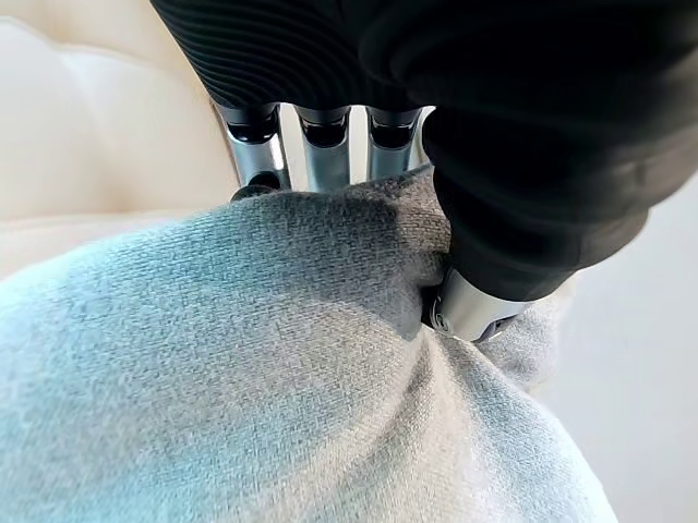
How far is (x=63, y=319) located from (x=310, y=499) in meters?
0.076

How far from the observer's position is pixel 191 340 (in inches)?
3.34

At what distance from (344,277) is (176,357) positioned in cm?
4.8

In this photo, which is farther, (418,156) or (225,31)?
(418,156)

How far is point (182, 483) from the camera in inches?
3.50

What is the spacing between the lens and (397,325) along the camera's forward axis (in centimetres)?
8.5

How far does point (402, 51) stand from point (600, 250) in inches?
1.77

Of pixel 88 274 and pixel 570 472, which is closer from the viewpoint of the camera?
pixel 88 274

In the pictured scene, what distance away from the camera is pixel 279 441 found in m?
0.088

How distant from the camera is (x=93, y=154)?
0.383m

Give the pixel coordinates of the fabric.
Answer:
(273,371)

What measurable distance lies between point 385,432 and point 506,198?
0.066 m

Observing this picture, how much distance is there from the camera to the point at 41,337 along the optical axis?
0.276 feet

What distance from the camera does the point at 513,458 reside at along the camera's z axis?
11.3 centimetres

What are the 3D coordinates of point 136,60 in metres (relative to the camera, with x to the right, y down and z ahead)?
(-0.291, -0.292, 0.456)

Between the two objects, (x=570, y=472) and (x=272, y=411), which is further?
(x=570, y=472)

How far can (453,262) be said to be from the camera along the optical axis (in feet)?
0.244

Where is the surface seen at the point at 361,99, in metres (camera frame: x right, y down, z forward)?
(0.001, -0.044, 0.084)
